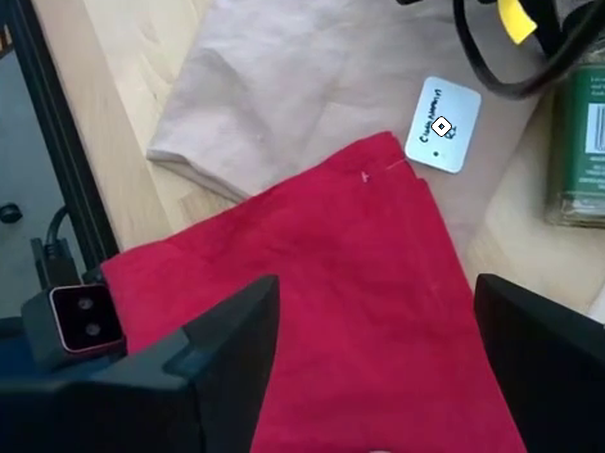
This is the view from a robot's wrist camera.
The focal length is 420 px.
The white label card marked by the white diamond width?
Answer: The breadth of the white label card marked by the white diamond is about 37 millimetres.
